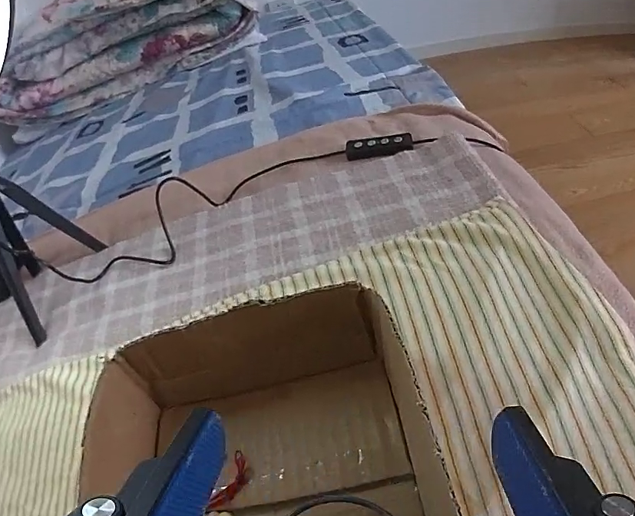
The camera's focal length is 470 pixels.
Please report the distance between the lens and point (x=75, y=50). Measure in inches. 37.0 inches.
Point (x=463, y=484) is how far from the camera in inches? 8.4 inches.
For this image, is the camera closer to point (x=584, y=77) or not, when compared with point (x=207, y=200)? No.
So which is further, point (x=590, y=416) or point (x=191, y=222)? Point (x=191, y=222).
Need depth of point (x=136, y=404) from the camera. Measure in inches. 10.6 inches.
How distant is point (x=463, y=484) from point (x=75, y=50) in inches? 45.4 inches.
